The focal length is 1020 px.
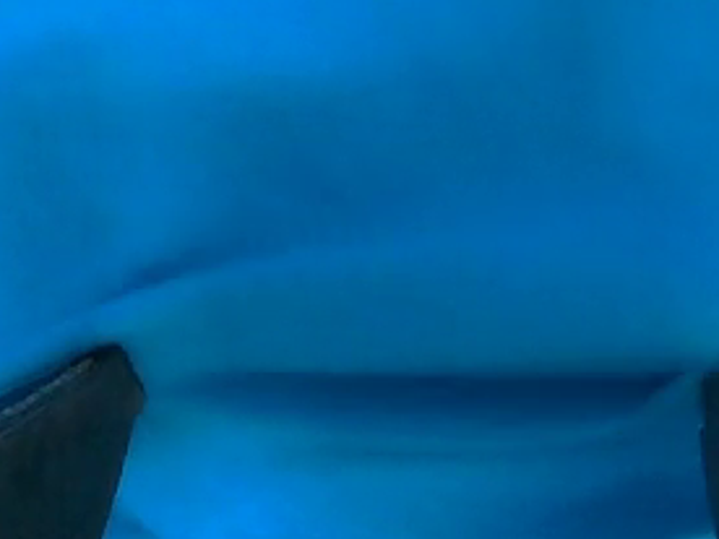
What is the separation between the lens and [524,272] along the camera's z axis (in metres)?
0.132

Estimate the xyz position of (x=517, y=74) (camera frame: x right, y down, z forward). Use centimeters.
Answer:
(1.9, -2.4, 12.2)

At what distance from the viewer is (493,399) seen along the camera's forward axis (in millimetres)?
141

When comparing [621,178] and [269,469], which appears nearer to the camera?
[621,178]

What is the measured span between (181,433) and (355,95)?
56 millimetres

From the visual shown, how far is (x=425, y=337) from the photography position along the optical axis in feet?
0.454

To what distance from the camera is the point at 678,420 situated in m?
0.141

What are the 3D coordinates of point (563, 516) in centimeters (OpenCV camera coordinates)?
(3.0, 3.7, 15.0)

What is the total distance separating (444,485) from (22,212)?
2.73 inches

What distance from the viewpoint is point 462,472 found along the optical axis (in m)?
0.147

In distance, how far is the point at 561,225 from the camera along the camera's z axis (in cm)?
12.9

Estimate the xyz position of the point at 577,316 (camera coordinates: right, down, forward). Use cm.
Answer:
(2.9, 0.6, 13.5)

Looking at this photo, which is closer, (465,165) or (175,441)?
(465,165)

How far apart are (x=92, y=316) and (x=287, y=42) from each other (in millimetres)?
47

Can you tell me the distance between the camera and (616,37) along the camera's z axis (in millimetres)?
119

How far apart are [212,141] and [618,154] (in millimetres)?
51

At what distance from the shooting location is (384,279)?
13.5cm

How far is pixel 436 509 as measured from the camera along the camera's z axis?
0.497 feet

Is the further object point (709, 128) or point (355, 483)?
point (355, 483)

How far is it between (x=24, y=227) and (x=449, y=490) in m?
0.069

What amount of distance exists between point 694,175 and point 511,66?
27 mm
